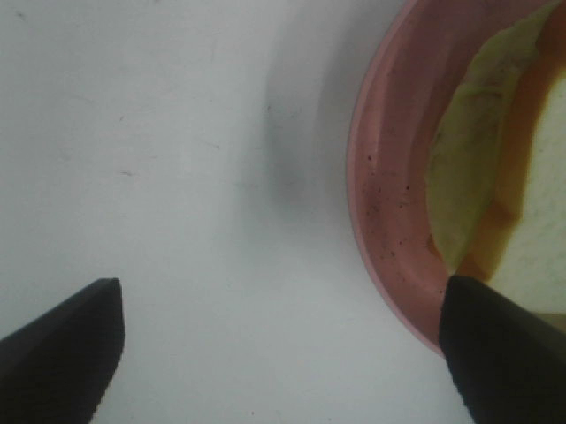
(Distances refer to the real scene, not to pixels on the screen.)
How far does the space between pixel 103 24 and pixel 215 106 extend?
5.9cm

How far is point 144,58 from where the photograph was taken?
0.659 feet

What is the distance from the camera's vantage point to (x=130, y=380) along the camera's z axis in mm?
235

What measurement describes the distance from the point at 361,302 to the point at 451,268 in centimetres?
5.5

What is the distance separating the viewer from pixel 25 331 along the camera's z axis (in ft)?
0.29

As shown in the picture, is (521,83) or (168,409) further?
(168,409)

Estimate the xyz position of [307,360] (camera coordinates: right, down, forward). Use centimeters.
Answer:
(1.3, 8.8, 23.4)

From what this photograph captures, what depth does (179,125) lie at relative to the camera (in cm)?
20.7

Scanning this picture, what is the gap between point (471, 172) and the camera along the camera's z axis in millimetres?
182

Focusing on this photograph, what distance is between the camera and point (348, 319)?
230 mm

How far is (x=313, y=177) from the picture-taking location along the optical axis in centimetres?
21.4

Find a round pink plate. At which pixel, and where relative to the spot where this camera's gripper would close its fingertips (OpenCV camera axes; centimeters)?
(389,194), offset (5.1, -3.1, 9.1)

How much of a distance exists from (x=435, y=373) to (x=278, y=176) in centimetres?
13.6

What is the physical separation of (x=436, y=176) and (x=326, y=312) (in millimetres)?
89

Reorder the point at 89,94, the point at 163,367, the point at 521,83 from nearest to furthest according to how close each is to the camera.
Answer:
the point at 521,83, the point at 89,94, the point at 163,367

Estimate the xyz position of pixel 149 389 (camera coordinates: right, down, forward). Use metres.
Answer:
(-0.070, 0.103, 0.236)

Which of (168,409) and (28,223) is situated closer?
(28,223)

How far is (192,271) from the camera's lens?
0.22 metres
